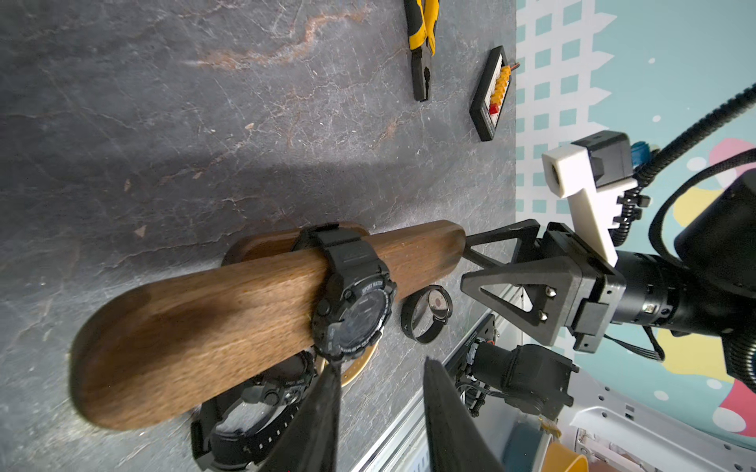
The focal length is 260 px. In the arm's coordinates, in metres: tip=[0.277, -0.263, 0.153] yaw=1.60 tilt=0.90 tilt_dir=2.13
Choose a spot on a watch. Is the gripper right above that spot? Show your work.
Watch: pixel (352, 308)
Spot straight below the gripper: (299, 331)
Gap right in the picture ≈ 0.016 m
Gap up in the picture ≈ 0.012 m
Picture right, in the arm's axes = (cos(yaw), sin(yaw)) = (cos(1.60), sin(1.60)) = (-0.029, 1.000)
Picture up, in the arm's axes = (-sin(yaw), cos(yaw)) = (-1.000, -0.029)
Move = gap right × picture right + gap up × picture up = 0.016 × (-0.029, 1.000) + 0.012 × (-1.000, -0.029) = (-0.012, 0.016) m
Target = tip + move = (0.277, -0.263) + (-0.012, 0.016) = (0.265, -0.247) m
Length of the move = √((-0.012)² + 0.016²) = 0.02000 m
Lined up (within 0.02 m)? 0.02000 ≥ 0.02, so no
